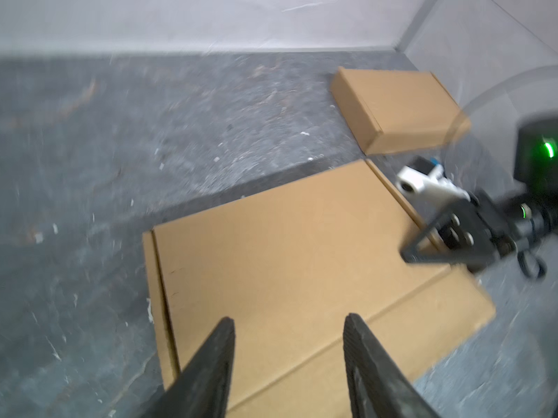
folded brown box (x, y): x=398, y=108
